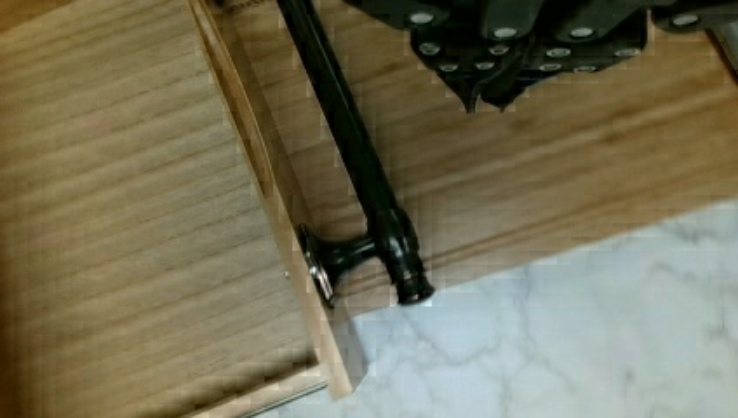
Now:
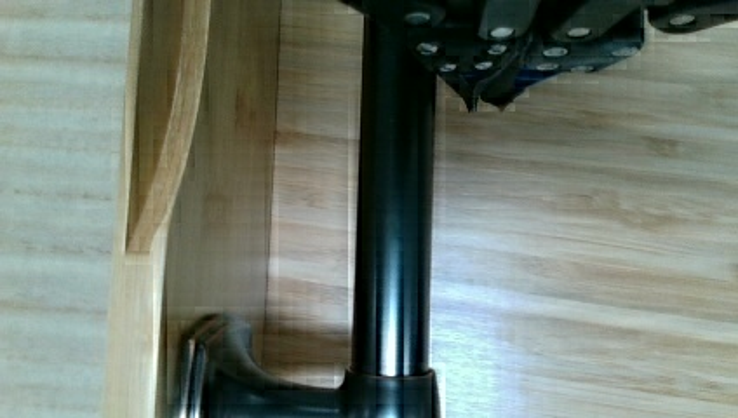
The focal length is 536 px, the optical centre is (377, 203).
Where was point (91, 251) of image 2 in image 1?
[206, 257]
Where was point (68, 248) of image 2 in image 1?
[194, 260]
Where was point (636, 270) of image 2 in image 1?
[468, 149]
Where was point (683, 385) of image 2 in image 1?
[512, 191]
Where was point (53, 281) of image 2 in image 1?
[193, 280]
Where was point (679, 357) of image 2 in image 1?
[505, 179]
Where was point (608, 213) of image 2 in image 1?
[444, 129]
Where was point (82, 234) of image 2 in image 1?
[198, 251]
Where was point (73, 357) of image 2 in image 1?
[220, 311]
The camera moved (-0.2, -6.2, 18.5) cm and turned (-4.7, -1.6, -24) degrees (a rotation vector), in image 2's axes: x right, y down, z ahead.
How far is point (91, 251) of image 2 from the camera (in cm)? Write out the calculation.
In image 1: (206, 257)
Lens distortion: small
Without the rotation = (206, 257) rotated by (4.7, 1.6, 24) degrees = (224, 143)
Shift in x = 224 − 91 = 133 px
Pixels from centre = 224 − 377 = -153 px
Depth = (focal length × move right − pixels from centre × move ahead) ÷ shift = (536 × (-0.2) − (-153) × 18.5) ÷ 133 = (-107.2 − (-2830.5)) ÷ 133 = 2723.3 ÷ 133 = 20.5 cm
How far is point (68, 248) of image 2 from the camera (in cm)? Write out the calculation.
In image 1: (194, 260)
Lens distortion: small
Without the rotation = (194, 260) rotated by (4.7, 1.6, 24) degrees = (212, 141)
Shift in x = 212 − 68 = 144 px
Pixels from centre = 212 − 377 = -165 px
Depth = (focal length × move right − pixels from centre × move ahead) ÷ shift = (536 × (-0.2) − (-165) × 18.5) ÷ 144 = (-107.2 − (-3052.5)) ÷ 144 = 2945.3 ÷ 144 = 20.5 cm
